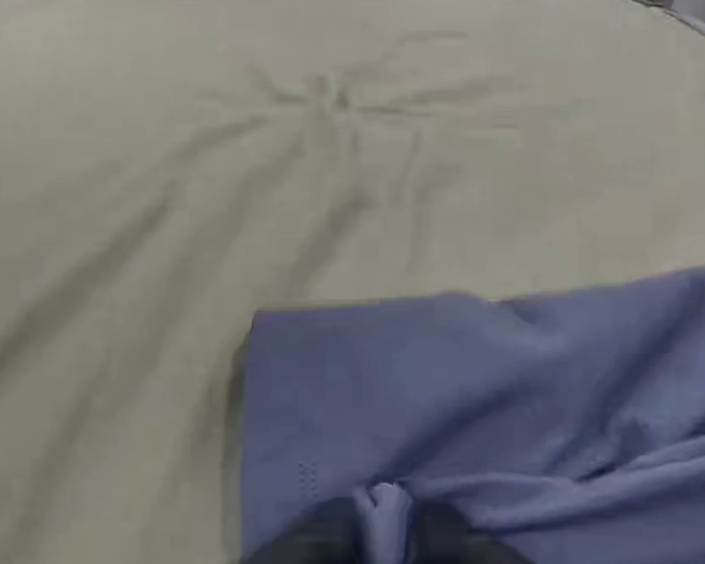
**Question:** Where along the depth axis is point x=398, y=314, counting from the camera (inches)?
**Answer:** approximately 6.0in

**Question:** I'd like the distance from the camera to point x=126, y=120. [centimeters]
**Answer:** approximately 27.6cm

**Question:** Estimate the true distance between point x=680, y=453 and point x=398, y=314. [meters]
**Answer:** approximately 0.102m

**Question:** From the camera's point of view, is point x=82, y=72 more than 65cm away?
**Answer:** no

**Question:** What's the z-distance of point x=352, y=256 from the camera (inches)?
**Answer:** approximately 7.7in

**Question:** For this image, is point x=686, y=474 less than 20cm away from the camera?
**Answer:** yes

